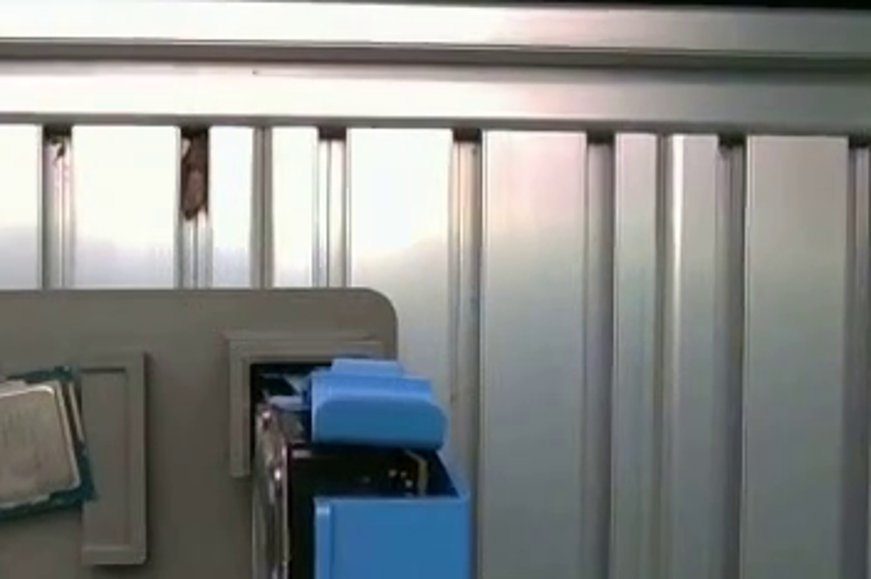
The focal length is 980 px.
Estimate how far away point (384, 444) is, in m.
0.128
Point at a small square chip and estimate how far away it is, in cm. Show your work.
Pixel: (13, 431)
Edges: (5, 380), (29, 511)
Span in the image = sqrt((29 - 5)**2 + (511 - 380)**2) = 133 px
Actual span ~ 3.6 cm
Distance = focal length * actual span / span in the image = 980 * 3.6 / 133 = 26.5 cm
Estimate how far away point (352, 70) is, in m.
0.288
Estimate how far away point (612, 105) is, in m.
0.289
